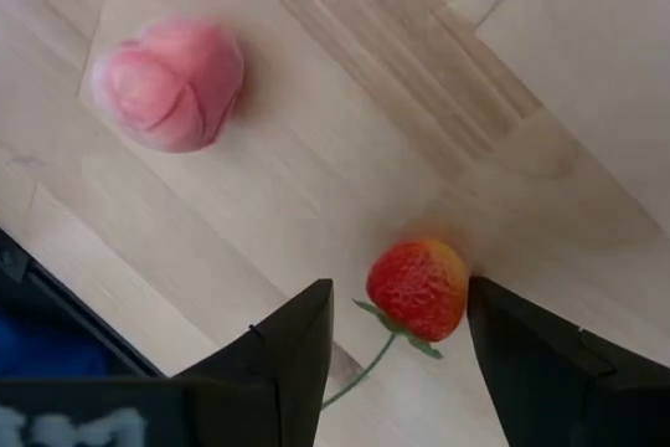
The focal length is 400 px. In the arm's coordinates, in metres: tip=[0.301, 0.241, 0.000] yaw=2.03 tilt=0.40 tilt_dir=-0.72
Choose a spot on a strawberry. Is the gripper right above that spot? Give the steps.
Strawberry: at (418, 288)
Spot straight below the gripper: (400, 294)
Offset right in the picture ~ 0.006 m
Offset up in the picture ~ 0.010 m
Picture right, in the arm's axes = (cos(yaw), sin(yaw)) = (cos(2.03), sin(2.03)) = (-0.443, 0.896)
Picture up, in the arm's axes = (-sin(yaw), cos(yaw)) = (-0.896, -0.443)
Move = offset right * picture right + offset up * picture up = 0.006 * (-0.443, 0.896) + 0.010 * (-0.896, -0.443) = (-0.012, 0.001) m
Goal = tip + move = (0.301, 0.241) + (-0.012, 0.001) = (0.289, 0.242) m
Length of the move = sqrt((-0.012)**2 + 0.001**2) = 0.012 m
Lined up (within 0.02 m)? 0.012 < 0.02, so yes
